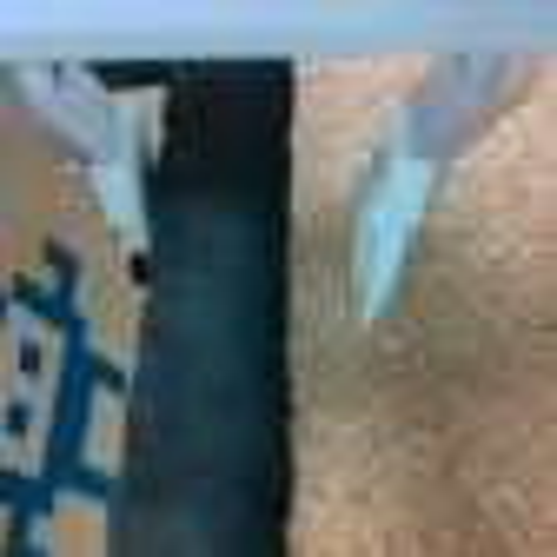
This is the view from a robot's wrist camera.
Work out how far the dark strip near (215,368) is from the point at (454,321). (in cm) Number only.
16.0

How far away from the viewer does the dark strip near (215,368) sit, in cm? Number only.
13.1

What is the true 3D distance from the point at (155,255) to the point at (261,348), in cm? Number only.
3.2

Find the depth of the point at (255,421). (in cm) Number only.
12.8

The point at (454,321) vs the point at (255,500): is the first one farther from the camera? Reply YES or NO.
YES

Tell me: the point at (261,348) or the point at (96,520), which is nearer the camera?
point at (261,348)

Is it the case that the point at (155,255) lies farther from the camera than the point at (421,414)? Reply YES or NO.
NO

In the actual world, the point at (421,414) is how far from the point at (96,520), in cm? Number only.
11.9

